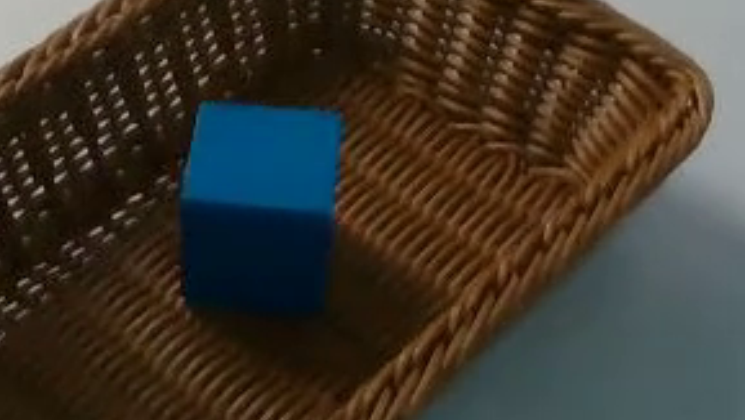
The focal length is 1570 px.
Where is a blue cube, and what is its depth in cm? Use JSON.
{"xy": [261, 171], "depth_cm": 54.2}
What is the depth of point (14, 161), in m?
0.574
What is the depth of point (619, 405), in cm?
56.0
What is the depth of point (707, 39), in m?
0.667
